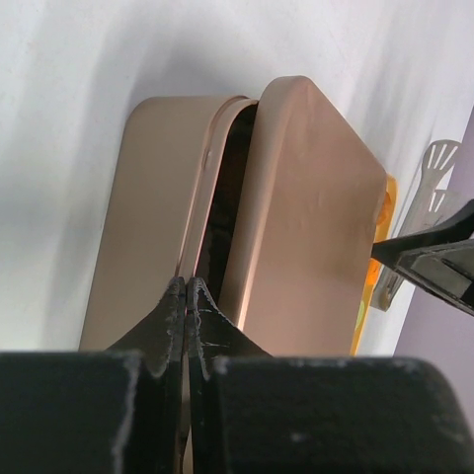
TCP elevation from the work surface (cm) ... 6
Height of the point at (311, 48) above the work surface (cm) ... 0
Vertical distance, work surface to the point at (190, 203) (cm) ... 5
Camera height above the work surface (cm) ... 15
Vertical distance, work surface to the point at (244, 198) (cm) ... 6
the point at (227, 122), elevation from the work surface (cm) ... 5
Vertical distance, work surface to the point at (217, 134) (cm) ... 5
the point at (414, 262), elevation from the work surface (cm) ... 8
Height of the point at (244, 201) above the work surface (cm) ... 6
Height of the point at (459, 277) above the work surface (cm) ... 11
